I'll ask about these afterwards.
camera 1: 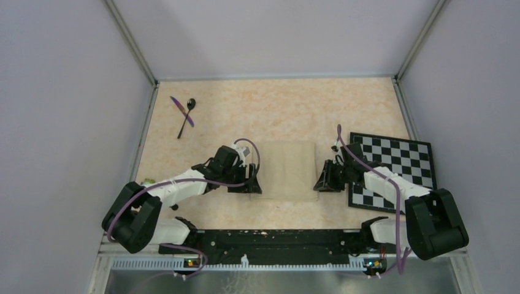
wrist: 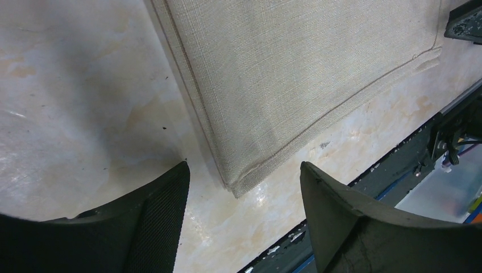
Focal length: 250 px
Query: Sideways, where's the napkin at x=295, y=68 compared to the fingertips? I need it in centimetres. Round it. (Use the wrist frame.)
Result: 3 cm right.
